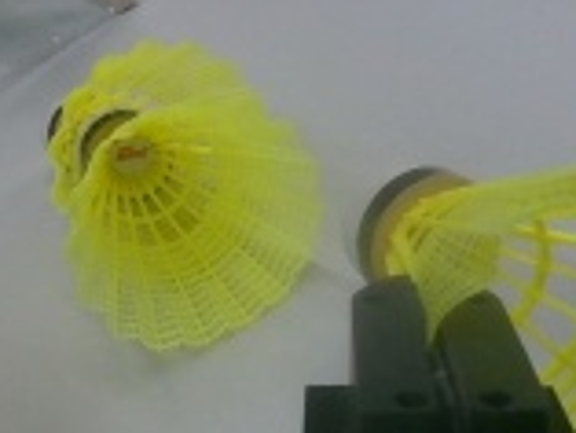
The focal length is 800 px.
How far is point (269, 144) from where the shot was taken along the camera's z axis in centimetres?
21.4

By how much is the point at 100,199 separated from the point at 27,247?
0.053m

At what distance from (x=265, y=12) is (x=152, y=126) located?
0.128 meters

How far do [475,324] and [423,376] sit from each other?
0.017 m

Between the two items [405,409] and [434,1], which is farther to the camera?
[434,1]

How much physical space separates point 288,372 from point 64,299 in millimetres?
77

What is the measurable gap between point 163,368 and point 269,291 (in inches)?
1.36

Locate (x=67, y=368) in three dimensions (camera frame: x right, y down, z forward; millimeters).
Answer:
(-59, 41, 216)

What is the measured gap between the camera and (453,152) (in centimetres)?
24.5

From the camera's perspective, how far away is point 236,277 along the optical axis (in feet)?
0.722

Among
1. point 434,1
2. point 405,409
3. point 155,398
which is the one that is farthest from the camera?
point 434,1

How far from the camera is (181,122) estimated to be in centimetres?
21.8

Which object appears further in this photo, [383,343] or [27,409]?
[27,409]

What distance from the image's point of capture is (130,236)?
0.226 m

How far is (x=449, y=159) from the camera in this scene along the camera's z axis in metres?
0.242

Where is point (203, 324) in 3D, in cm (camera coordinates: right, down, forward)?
(-2.2, 2.9, 21.1)

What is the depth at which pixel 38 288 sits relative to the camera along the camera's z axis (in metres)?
0.242

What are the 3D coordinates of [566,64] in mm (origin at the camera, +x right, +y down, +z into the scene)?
(92, -50, 263)

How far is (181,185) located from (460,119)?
0.090 meters

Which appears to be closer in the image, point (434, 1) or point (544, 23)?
point (544, 23)

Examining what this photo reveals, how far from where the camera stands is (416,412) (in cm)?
7.8

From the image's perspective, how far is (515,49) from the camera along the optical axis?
0.276m

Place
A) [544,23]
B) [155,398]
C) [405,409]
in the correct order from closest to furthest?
[405,409]
[155,398]
[544,23]
